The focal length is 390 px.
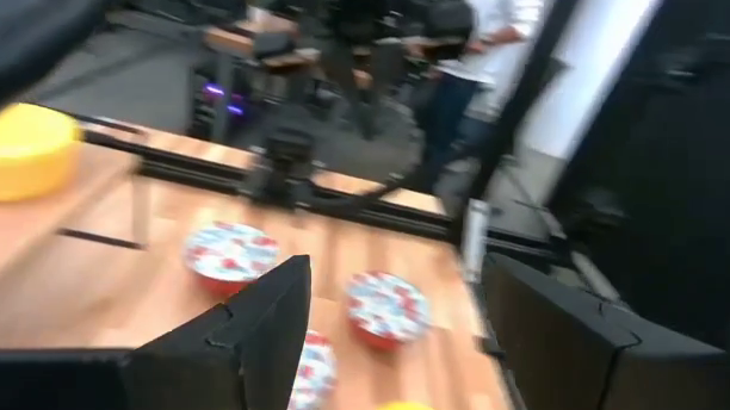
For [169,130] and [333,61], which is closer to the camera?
[333,61]

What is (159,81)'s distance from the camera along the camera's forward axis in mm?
3265

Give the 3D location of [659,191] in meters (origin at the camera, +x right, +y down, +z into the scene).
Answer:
(1.696, -0.079, 2.206)

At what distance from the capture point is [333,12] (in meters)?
0.309

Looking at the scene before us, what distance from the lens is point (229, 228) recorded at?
557 millimetres

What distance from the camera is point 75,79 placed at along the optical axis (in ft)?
9.430

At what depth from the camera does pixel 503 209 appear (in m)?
3.104

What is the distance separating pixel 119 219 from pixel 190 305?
206 millimetres

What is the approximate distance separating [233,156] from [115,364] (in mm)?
852

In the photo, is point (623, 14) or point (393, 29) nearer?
point (393, 29)

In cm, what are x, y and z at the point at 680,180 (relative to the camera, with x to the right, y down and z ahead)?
(171.2, -13.3, 207.3)

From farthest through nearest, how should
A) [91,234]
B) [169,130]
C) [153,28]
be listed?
[153,28], [169,130], [91,234]

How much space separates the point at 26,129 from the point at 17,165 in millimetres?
52

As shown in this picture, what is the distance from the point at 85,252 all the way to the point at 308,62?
0.415 m

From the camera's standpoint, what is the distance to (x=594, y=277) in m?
2.582

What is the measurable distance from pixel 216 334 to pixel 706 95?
8.690ft

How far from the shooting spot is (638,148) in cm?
239.0

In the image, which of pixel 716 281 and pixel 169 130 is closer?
pixel 716 281

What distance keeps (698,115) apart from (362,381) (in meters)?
2.416

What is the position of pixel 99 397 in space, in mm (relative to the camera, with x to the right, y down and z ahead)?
(-25, 18, 36)

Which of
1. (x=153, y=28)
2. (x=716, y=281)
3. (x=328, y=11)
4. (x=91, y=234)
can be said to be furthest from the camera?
(x=153, y=28)

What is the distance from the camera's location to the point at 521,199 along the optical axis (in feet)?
11.102

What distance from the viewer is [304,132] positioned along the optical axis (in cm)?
67.2
